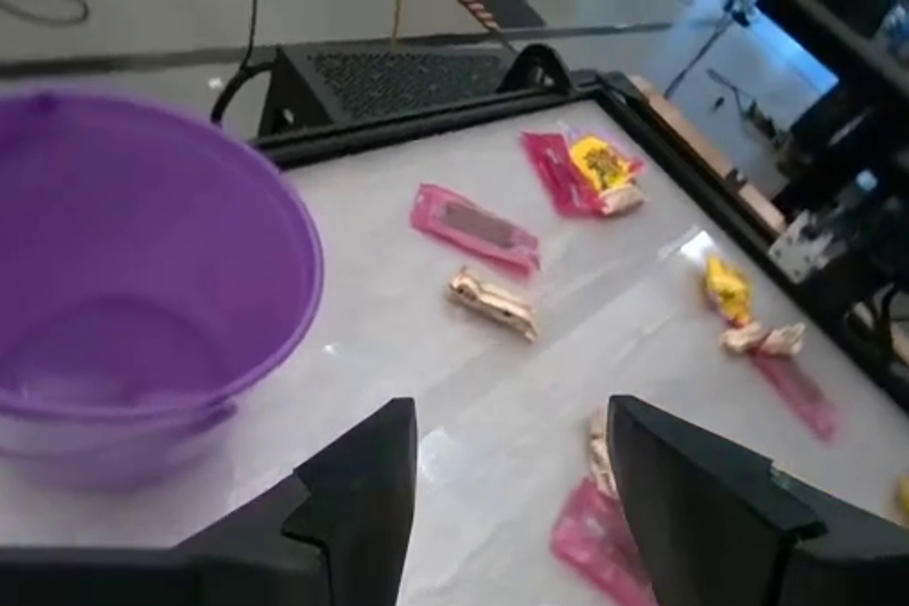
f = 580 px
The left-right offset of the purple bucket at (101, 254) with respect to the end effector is 18.2 cm to the left.
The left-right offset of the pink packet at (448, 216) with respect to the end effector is 1.7 cm to the left.
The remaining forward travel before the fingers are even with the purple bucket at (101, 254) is 17.8 cm.
